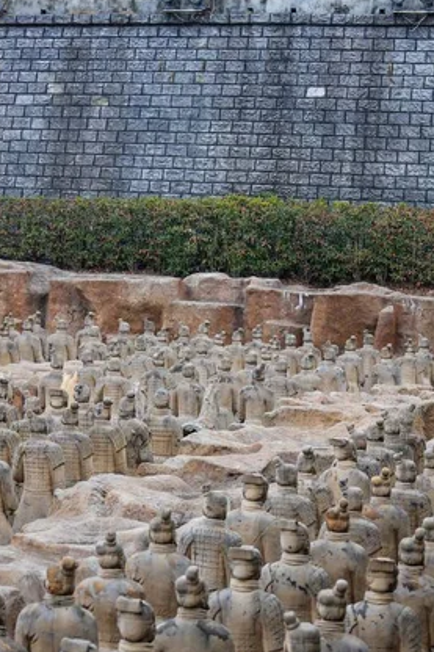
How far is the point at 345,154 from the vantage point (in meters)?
24.0

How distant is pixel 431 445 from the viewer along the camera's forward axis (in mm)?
11148

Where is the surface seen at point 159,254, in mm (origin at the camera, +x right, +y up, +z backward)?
(-673, 828, -21915)

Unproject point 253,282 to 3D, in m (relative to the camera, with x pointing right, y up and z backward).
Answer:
(0.39, 0.46, -20.28)

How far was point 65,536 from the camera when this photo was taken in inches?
352

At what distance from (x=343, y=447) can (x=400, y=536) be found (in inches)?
39.8

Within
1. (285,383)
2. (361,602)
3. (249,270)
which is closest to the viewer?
(361,602)

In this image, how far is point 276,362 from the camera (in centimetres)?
1572

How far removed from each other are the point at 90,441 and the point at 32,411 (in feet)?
2.21

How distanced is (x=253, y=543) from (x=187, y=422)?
5021mm

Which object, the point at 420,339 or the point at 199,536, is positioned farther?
the point at 420,339

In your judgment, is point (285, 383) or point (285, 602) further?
point (285, 383)

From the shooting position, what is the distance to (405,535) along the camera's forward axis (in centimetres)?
916

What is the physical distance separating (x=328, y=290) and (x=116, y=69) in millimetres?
6858

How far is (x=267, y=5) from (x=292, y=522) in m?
18.3

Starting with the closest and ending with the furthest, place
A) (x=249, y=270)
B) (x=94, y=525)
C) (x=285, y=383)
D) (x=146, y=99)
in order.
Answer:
(x=94, y=525) < (x=285, y=383) < (x=249, y=270) < (x=146, y=99)

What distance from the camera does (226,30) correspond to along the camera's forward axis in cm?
2525

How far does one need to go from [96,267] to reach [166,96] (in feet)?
12.7

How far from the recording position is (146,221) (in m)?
22.0

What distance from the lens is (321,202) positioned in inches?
869

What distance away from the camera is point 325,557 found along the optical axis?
8.11 meters

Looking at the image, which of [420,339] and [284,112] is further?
[284,112]

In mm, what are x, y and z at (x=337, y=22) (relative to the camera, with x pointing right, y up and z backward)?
(1565, 3933, -24605)
